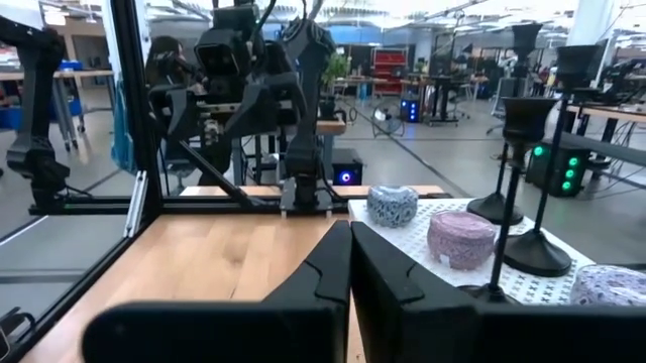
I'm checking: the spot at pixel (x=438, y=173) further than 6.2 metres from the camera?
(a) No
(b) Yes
a
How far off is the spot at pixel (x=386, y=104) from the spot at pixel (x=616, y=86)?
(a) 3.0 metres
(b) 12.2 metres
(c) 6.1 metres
a
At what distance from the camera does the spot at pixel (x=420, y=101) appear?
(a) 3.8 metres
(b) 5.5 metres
b
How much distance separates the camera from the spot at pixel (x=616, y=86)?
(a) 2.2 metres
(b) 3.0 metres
b
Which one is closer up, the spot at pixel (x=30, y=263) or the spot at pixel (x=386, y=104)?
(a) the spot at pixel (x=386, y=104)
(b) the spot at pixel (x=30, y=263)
b
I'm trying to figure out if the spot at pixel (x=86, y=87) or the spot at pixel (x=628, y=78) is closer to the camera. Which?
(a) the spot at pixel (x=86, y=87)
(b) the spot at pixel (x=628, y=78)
b
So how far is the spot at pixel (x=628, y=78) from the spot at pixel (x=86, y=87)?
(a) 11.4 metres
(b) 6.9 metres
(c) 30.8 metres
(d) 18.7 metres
b
